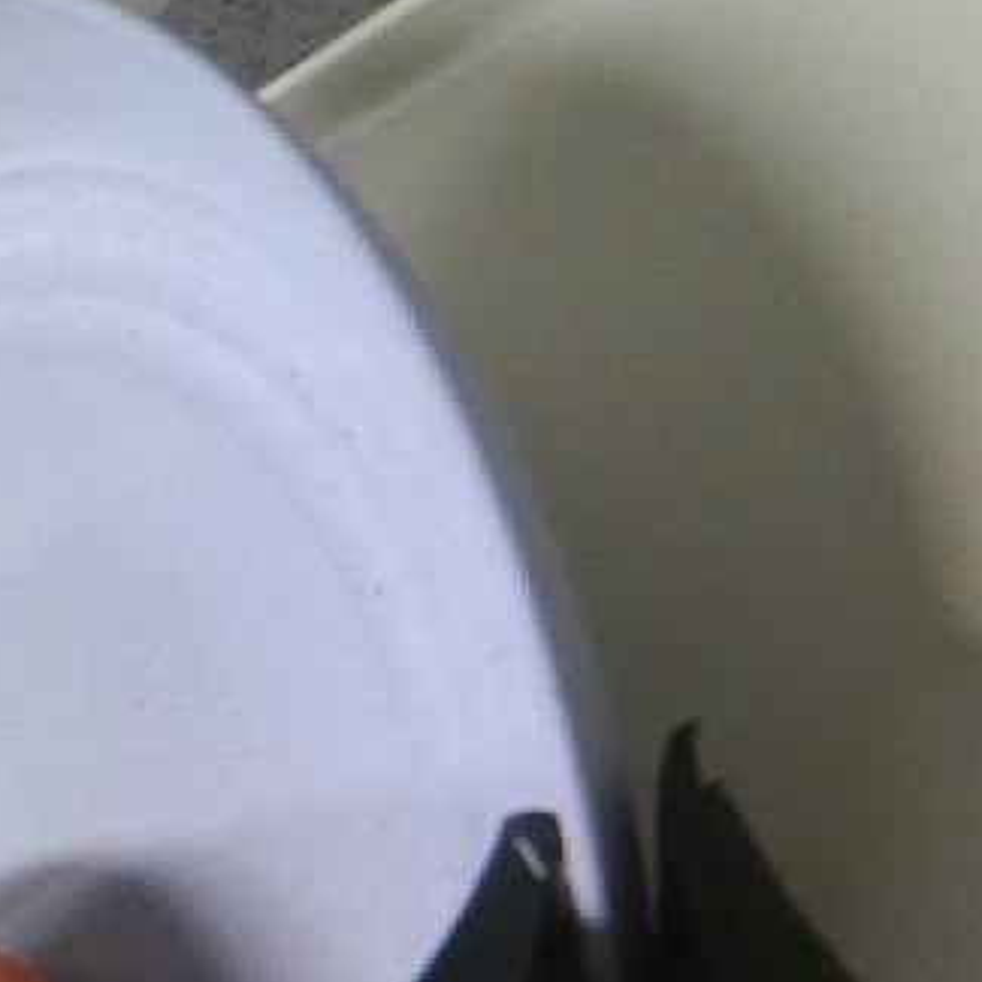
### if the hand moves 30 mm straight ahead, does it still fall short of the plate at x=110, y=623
yes

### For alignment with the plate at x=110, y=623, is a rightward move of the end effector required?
no

